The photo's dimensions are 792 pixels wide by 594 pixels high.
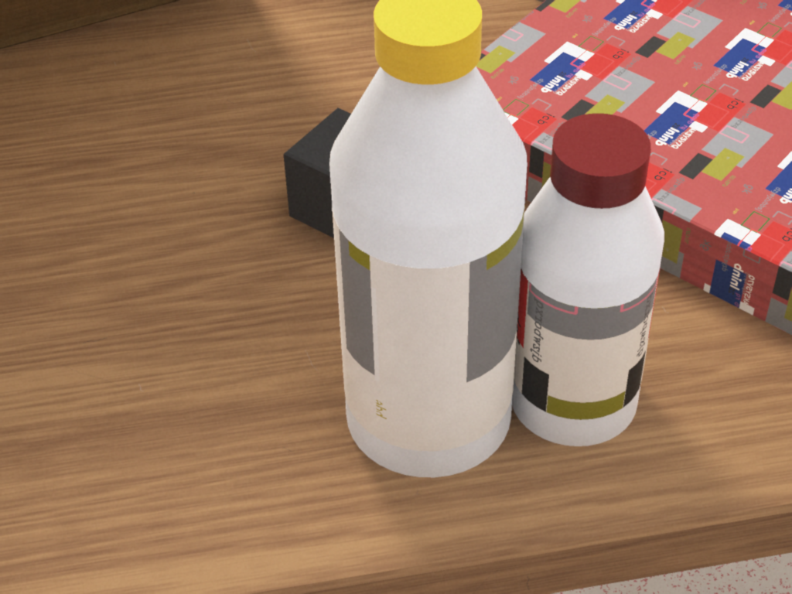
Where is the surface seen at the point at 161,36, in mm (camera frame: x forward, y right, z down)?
(684, -112, -124)

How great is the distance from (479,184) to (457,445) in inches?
4.45

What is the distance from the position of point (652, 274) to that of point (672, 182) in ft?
0.353

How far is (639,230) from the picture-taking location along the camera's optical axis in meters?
0.448

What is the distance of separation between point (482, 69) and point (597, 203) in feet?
0.618

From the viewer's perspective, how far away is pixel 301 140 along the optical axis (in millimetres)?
574

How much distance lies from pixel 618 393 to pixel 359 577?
10.8cm

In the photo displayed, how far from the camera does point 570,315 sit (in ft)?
1.518

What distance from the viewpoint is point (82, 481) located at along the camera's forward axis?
1.649ft

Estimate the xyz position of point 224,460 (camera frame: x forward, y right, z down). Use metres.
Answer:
(0.508, -0.061, 0.058)

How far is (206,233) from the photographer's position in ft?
1.932

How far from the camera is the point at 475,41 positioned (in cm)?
39.5

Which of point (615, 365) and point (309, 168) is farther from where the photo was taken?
point (309, 168)

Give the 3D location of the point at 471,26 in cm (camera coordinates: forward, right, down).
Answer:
(39.3, 2.1, -7.4)

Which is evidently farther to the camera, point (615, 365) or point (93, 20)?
point (93, 20)

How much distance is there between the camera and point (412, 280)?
1.414 ft

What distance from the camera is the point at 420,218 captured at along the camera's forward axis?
0.414 m

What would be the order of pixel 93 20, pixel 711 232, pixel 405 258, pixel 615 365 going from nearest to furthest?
pixel 405 258
pixel 615 365
pixel 711 232
pixel 93 20

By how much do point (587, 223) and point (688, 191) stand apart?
126 millimetres

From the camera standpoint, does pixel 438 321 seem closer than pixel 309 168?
Yes

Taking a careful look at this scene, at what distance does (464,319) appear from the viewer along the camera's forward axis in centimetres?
44.6

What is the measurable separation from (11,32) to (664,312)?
333mm

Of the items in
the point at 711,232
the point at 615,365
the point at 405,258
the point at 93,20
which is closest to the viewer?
the point at 405,258
